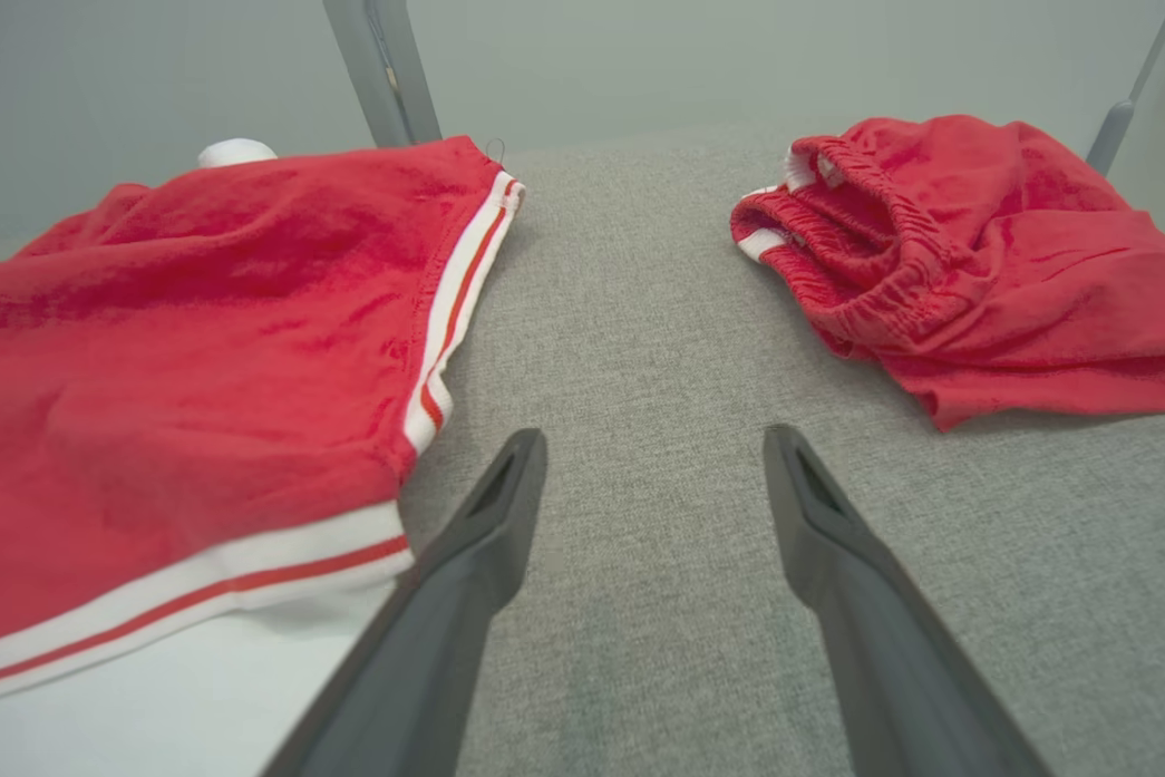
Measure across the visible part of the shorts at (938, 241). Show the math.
Actual size ≈ 15.6 cm
Edges: (808, 137), (1154, 413)
Apparent size = √((1154 - 808)² + (413 - 137)²) = 443 px
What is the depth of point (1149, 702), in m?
0.129
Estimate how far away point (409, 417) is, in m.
0.155
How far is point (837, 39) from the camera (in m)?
0.652
